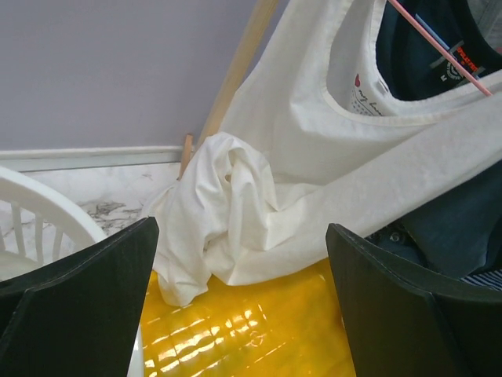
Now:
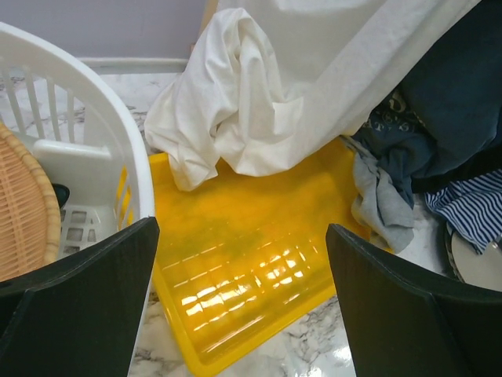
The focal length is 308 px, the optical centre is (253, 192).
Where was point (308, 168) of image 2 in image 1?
hidden
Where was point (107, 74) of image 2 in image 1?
[97, 167]
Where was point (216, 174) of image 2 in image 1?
[206, 290]
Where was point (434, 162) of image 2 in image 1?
hidden
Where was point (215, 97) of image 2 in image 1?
[205, 224]
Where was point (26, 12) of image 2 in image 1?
[22, 117]
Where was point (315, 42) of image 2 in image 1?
[310, 164]
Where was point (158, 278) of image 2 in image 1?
out of view
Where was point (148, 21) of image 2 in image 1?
[144, 118]
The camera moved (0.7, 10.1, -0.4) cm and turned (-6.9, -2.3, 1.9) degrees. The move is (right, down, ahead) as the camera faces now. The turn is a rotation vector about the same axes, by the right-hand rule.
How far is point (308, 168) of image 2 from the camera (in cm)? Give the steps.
Match in image 1: hidden, so can't triangulate
Depth: about 54.3 cm
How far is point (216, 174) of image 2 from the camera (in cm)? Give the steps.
Match in image 1: (206, 290)
Lens distortion: small
With the camera's turn undone = (206, 290) rotated by (6.9, 2.3, -1.9) degrees = (222, 251)
Shift in y = 251 - 174 = 77 px
Pixels from centre = 251 - 192 = 59 px
Depth = (focal length * move down - pixels from centre * move ahead) / shift = (308 * 10.1 - 59 * (-0.4)) / 77 = (3110.8 - (-23.6)) / 77 = 3134.4 / 77 = 40.7 cm
